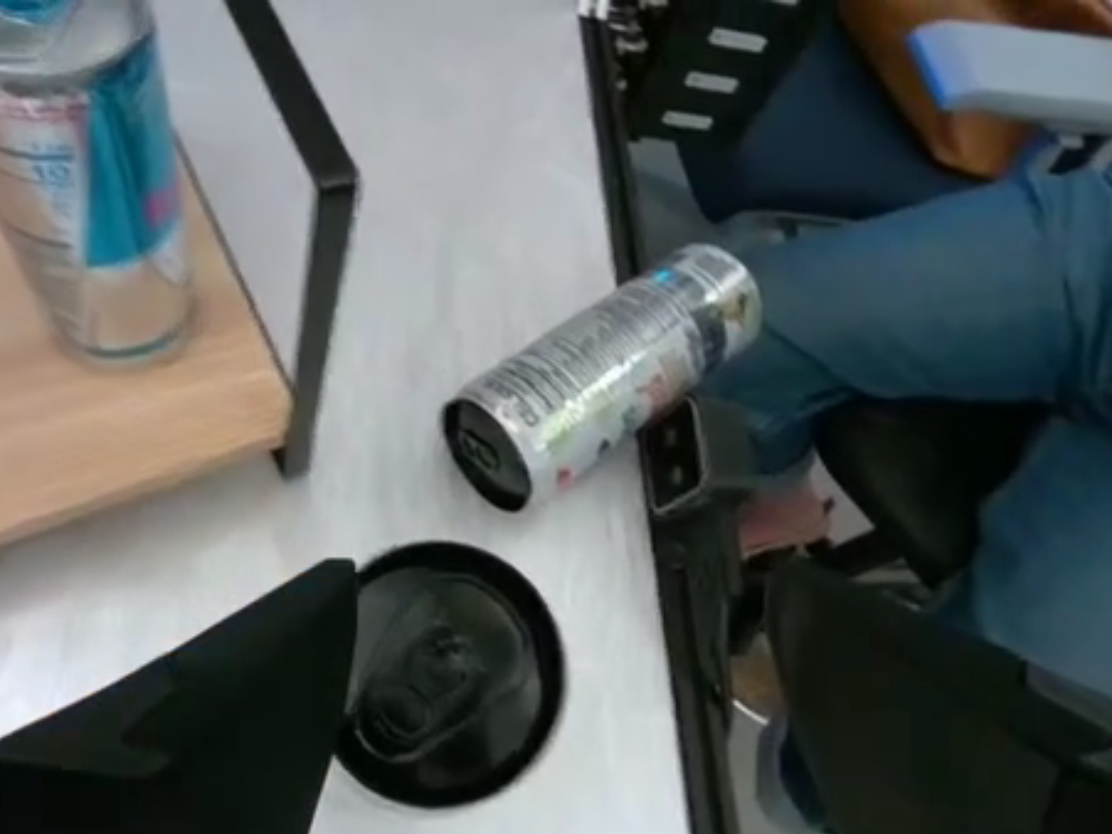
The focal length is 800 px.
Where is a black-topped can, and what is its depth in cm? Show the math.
Location: (437, 672)
Opposite edges: (437, 806), (473, 549)
Size in pixels = √((473 − 437)² + (806 − 549)²) = 260 px
Real size ≈ 5.1 cm
Depth = focal length × real size / size in pixels = 800 × 5.1 / 260 = 15.7 cm
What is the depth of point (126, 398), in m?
0.28
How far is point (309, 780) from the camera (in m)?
0.09
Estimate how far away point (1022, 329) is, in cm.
61.9
